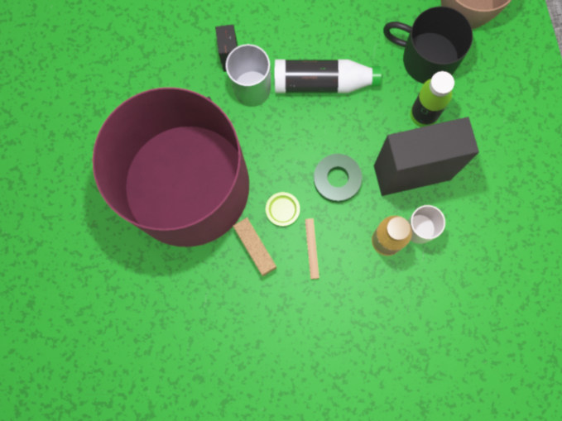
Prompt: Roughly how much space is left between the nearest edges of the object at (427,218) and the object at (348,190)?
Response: 8.5 cm.

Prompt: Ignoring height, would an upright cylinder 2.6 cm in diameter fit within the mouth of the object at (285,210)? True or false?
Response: True.

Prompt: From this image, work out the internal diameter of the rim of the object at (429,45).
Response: 8.7 cm.

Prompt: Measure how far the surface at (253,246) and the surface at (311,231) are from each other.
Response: 9.0 cm.

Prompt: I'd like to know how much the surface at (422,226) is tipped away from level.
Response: 0 deg.

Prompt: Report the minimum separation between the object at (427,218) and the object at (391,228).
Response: 0.4 cm.

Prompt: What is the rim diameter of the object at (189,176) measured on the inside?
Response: 18.2 cm.

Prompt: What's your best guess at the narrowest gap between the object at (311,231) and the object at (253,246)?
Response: 4.8 cm.

